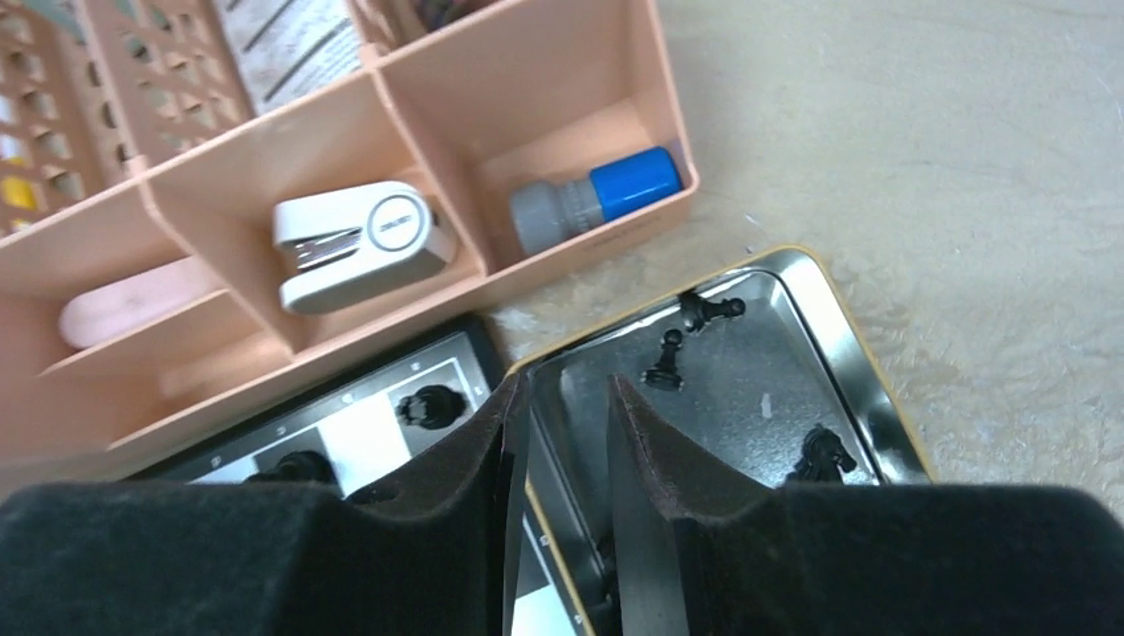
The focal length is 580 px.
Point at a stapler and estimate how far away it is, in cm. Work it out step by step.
Pixel: (365, 241)
Edge pixels: (351, 187), (373, 296)
Size in the image = sqrt((373 - 351)^2 + (296 - 187)^2) = 111 px
Actual size: about 4.0 cm
Depth = focal length * actual size / size in the image = 580 * 4.0 / 111 = 20.9 cm
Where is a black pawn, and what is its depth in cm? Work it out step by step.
Pixel: (662, 378)
Edge pixels: (662, 338), (662, 388)
Size in the image = 388 - 338 = 50 px
Actual size: about 2.0 cm
Depth = focal length * actual size / size in the image = 580 * 2.0 / 50 = 23.2 cm
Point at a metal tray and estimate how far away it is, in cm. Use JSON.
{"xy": [778, 371], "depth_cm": 22.9}
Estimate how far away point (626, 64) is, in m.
0.22
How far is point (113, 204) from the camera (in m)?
0.18
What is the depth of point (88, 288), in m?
0.22
